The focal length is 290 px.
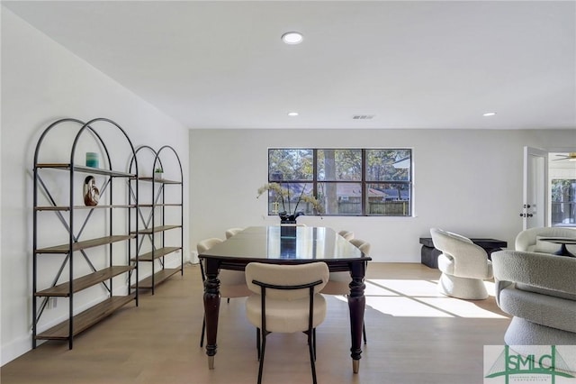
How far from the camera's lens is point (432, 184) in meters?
5.38

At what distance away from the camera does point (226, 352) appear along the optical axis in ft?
7.50

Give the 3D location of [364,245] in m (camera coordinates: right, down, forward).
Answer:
(0.65, 0.46, 2.49)

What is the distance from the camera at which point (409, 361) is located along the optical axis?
216cm

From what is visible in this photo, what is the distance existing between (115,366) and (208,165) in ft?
12.5

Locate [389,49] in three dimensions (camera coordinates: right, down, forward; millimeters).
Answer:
(858, -1208, 2471)

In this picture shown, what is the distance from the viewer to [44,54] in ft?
7.64

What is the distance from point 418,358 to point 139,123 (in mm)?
3926

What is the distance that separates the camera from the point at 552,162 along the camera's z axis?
6.39 meters

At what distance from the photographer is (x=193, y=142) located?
5461mm

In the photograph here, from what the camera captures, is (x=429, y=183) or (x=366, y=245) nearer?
(x=366, y=245)

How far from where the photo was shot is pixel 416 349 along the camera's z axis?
233 cm

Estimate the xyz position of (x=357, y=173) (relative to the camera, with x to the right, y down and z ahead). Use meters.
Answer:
(1.33, -0.35, 5.55)

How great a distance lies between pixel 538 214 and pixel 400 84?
382 centimetres

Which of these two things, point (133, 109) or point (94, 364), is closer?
point (94, 364)

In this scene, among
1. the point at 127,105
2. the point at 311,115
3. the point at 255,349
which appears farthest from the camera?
the point at 311,115

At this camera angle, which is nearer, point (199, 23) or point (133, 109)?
point (199, 23)

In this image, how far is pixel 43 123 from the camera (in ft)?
7.69

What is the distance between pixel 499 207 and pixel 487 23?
430 cm

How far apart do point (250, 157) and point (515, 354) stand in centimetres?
445

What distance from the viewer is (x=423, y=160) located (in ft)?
17.6

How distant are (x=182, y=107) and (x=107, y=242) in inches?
86.6

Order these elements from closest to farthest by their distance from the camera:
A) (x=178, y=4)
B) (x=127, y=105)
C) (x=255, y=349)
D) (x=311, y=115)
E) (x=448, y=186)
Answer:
(x=178, y=4) < (x=255, y=349) < (x=127, y=105) < (x=311, y=115) < (x=448, y=186)
